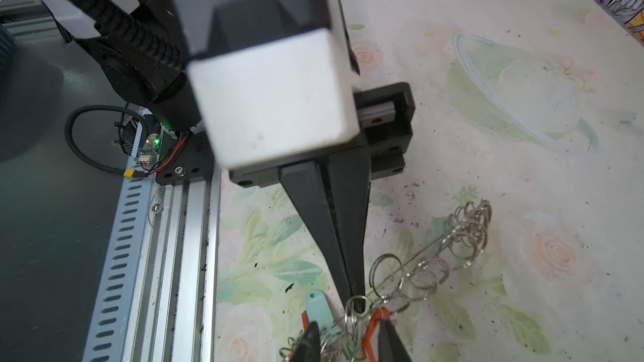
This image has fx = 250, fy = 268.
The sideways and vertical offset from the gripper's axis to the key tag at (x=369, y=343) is 15 millimeters right and 69 millimeters down.
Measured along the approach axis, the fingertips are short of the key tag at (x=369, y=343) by 43 millimeters.
